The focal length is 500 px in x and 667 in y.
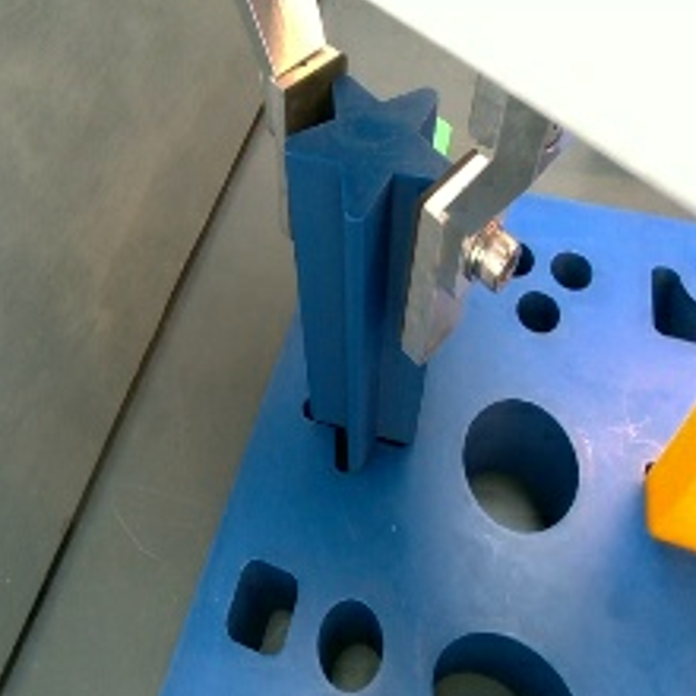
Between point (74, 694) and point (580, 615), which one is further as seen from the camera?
point (74, 694)

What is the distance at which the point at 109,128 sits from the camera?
0.985 feet

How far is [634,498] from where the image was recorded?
0.602 feet

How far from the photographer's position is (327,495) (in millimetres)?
193

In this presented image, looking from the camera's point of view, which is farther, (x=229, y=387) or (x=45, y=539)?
(x=229, y=387)

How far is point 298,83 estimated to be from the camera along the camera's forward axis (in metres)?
0.136

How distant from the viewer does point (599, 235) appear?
0.245m

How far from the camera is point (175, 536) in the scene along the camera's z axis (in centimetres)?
24.1

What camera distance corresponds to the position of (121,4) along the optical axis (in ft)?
1.059

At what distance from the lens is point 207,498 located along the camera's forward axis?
25.0 cm

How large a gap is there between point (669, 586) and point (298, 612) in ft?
0.417

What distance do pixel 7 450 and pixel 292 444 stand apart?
0.142m

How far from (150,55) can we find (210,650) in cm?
29.1

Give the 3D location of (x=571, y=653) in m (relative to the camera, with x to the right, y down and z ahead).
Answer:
(0.073, 0.075, 0.161)

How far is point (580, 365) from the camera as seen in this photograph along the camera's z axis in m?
0.212

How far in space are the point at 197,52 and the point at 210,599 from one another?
30.0cm

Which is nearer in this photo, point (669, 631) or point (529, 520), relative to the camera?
point (669, 631)

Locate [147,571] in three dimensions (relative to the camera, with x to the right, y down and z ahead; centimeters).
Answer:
(-9.7, 8.1, 23.4)

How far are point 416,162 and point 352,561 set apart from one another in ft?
0.357

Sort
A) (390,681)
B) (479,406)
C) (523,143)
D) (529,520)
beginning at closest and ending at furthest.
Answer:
(523,143), (390,681), (479,406), (529,520)

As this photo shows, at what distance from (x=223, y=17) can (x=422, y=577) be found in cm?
34.9

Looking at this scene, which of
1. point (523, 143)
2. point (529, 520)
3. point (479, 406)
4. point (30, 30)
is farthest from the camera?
point (30, 30)

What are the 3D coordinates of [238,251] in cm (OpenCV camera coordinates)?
(-7.3, -4.8, 33.1)
